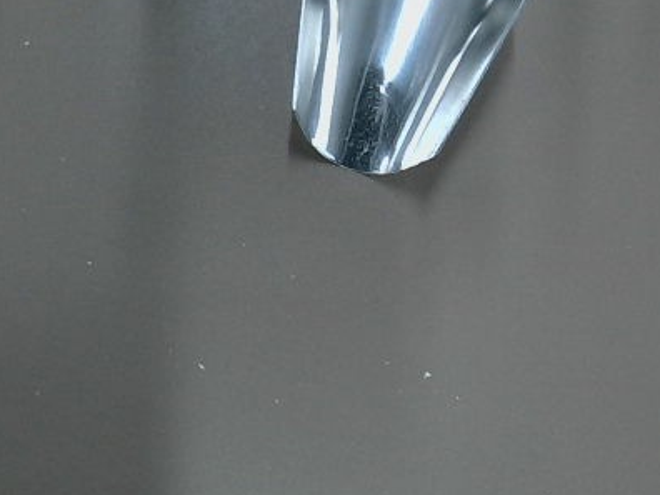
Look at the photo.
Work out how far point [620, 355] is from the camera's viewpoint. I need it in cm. 36.4
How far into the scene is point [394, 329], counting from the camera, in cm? 35.6
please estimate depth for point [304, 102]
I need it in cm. 35.0
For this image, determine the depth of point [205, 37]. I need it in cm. 36.1
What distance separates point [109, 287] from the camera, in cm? 34.6
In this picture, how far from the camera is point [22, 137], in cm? 34.9
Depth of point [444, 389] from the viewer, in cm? 35.5
